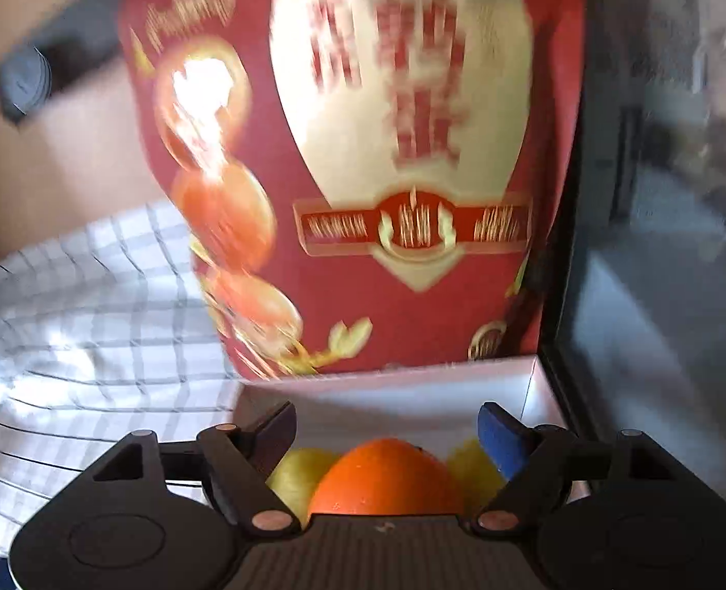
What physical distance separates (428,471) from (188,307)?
0.30 meters

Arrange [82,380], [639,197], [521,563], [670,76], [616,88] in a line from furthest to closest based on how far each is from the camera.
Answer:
[82,380] → [639,197] → [616,88] → [670,76] → [521,563]

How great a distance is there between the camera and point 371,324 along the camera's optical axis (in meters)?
0.22

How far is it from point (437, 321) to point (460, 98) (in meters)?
0.12

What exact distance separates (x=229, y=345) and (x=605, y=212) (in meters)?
0.32

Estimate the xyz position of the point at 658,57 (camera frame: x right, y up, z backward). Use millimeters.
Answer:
(162, 138, -135)

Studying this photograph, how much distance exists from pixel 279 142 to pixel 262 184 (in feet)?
0.08

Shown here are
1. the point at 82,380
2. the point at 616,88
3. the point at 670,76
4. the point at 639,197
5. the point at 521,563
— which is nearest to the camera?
the point at 521,563

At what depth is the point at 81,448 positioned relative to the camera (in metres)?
0.29

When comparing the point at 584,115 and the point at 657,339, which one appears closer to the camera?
the point at 657,339

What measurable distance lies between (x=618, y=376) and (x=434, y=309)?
119mm

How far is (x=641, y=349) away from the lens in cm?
16.0

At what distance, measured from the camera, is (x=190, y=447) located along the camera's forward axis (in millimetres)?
83

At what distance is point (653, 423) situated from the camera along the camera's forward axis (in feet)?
0.48

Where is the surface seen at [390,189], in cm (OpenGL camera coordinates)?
(1.3, 5.1, -18.0)

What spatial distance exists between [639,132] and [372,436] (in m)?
0.28

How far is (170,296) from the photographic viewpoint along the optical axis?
0.36 metres

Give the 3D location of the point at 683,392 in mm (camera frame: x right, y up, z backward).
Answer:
(142, -42, -122)

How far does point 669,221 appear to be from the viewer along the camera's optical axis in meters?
0.20

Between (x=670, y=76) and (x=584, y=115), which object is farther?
(x=584, y=115)

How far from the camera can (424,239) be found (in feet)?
0.62

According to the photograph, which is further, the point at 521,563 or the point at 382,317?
the point at 382,317

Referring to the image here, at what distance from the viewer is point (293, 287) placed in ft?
0.73
